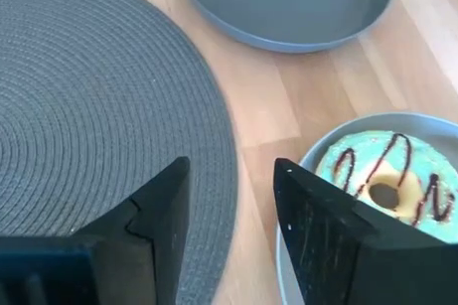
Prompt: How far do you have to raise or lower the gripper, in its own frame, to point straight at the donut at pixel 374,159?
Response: Down by 30 millimetres.

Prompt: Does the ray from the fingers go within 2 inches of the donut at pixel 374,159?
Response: No.

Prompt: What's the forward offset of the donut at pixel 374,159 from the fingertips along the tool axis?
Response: Approx. 76 millimetres.

